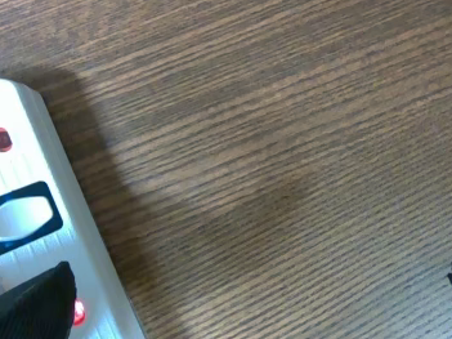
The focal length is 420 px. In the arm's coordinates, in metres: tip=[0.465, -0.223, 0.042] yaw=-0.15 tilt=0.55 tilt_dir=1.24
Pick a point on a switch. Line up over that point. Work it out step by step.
Switch: pixel (14, 219)
Spot straight below the gripper: (260, 254)
Gap right in the image ≈ -0.072 m
Gap up in the image ≈ 0.013 m
Image right, in the arm's axes = (cos(yaw), sin(yaw)) = (cos(-0.15), sin(-0.15)) = (0.989, -0.149)
Image up, in the arm's axes = (-sin(yaw), cos(yaw)) = (0.149, 0.989)
Move = gap right · image right + gap up · image up = -0.072 · (0.989, -0.149) + 0.013 · (0.149, 0.989) = (-0.069, 0.024) m
Goal = tip + move = (0.465, -0.223) + (-0.069, 0.024) = (0.396, -0.199) m
Distance to move = √((-0.069)² + 0.024²) = 0.073 m
Lined up before the move (within 0.02 m)? 0.073 ≥ 0.02, so no
